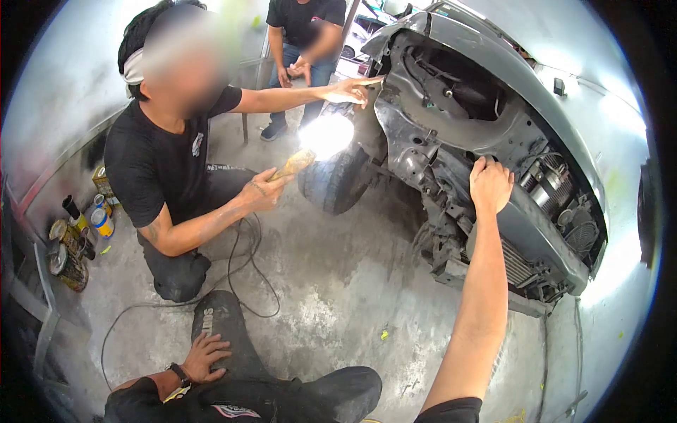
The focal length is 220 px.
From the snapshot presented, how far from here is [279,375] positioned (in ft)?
2.066

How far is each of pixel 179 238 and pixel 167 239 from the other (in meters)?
0.031

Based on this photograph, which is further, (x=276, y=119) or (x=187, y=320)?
(x=276, y=119)

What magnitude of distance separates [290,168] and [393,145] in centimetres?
30.3

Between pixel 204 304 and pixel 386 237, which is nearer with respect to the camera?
pixel 204 304

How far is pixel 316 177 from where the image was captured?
0.863 m

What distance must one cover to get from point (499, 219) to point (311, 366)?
82.6 cm

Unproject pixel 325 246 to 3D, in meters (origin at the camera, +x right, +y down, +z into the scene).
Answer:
(0.012, 0.162, 1.076)

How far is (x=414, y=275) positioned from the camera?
111.2cm

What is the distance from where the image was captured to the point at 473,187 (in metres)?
0.349

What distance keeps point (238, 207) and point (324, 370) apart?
686mm

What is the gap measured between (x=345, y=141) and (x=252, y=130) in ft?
3.690

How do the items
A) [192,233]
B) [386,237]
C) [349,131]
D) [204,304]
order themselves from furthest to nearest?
[386,237]
[349,131]
[204,304]
[192,233]

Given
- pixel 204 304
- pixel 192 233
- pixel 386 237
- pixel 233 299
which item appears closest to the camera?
pixel 192 233

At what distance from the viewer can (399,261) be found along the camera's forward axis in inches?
45.47

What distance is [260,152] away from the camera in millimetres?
1366

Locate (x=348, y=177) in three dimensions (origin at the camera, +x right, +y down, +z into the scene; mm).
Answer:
(104, -144, 860)

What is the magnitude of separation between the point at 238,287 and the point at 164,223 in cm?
49.9

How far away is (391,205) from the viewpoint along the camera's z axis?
1.407 m

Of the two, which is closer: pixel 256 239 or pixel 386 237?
pixel 256 239

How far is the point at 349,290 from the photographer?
957mm

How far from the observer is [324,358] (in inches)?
28.24

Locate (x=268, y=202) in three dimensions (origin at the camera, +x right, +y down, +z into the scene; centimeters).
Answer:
(-13.0, -2.7, 51.1)
